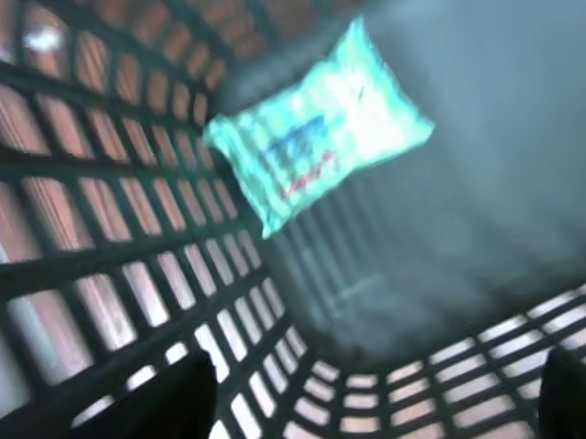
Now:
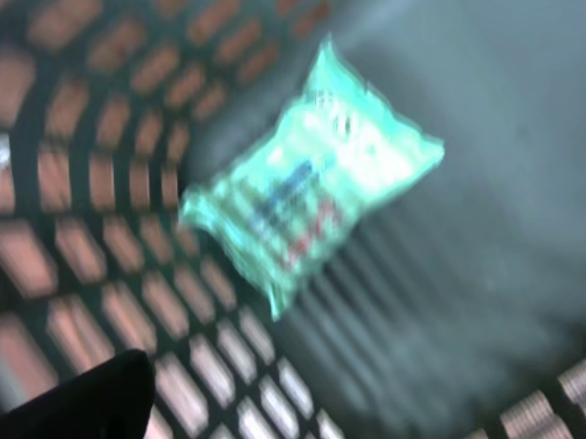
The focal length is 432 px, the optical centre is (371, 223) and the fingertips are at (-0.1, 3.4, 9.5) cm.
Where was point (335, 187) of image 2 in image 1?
[339, 141]
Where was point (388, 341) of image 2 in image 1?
[352, 276]
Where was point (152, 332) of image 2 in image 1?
[159, 223]
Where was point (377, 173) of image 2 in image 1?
[375, 138]
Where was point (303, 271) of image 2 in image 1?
[297, 204]
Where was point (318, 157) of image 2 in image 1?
[331, 114]
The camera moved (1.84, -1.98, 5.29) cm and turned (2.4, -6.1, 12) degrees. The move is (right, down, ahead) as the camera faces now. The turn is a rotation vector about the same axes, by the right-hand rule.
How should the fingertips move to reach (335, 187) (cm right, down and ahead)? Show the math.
Same point in image 1: (339, 141)
Lens distortion: small
Corrected for the turn = (339, 141) rotated by (-2.4, 6.1, -12) degrees = (370, 163)
Parallax in x = 370 - 335 = 35 px
Pixels from centre = 370 - 371 = -1 px
Depth = (focal length · move right - pixels from centre · move ahead) / parallax = (432 · 1.84 - (-1) · 5.29) / 35 = (794.88 - (-5.29)) / 35 = 800.17 / 35 = 22.9 cm
Right of the camera = (x - centre x) · depth / focal length = (335 - 371) · 22.9 / 432 = -1.9 cm
Down from the camera = (y - centre y) · depth / focal length = (187 - 223) · 22.9 / 432 = -1.9 cm
Offset = (right, down, depth) - fingertips = (-1.9, -1.9, 22.9) - (-0.1, 3.4, 9.5) = (-1.8, -5.3, 13.4) cm
Is that point where the fingertips would close? no
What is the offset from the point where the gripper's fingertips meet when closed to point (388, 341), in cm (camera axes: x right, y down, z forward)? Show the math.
Same point in image 1: (352, 276)
Lens distortion: small
Corrected for the turn = (352, 276) rotated by (-2.4, 6.1, -12) degrees = (411, 293)
Parallax in y = 293 - 341 = -48 px
Pixels from centre = 293 - 223 = 70 px
Depth = (focal length · move down - pixels from centre · move ahead) / parallax = (432 · (-1.98) - 70 · 5.29) / (-48) = (-855.36 - 370.3) / (-48) = -1225.66 / (-48) = 25.5 cm
Right of the camera = (x - centre x) · depth / focal length = (388 - 371) · 25.5 / 432 = 1.0 cm
Down from the camera = (y - centre y) · depth / focal length = (341 - 223) · 25.5 / 432 = 7.0 cm
Offset = (right, down, depth) - fingertips = (1.0, 7.0, 25.5) - (-0.1, 3.4, 9.5) = (1.1, 3.6, 16.0) cm
Is that point where the fingertips would close? no
